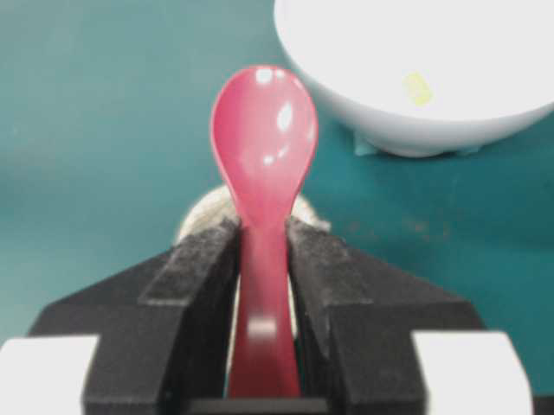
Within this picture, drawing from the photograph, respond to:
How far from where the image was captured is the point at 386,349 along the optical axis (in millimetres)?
78

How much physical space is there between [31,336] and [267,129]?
110 mm

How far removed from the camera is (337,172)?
29.8cm

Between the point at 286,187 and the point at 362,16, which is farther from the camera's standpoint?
the point at 362,16

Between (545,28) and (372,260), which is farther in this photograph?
(545,28)

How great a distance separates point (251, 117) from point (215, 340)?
0.082 meters

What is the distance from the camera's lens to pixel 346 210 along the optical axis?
28.2cm

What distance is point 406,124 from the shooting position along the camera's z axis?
0.759ft

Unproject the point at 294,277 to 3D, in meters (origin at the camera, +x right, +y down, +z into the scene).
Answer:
(0.005, 0.015, 0.135)

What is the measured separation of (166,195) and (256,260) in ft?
0.535

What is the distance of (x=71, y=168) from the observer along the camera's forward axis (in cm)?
30.5

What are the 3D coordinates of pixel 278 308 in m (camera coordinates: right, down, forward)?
(0.001, 0.021, 0.127)

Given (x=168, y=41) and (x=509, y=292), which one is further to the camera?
(x=168, y=41)

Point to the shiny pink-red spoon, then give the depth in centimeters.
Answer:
(263, 147), 17.1 centimeters

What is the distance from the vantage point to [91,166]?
0.305 metres

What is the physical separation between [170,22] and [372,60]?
147 millimetres

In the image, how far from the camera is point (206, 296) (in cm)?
10.5

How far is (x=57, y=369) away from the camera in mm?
76
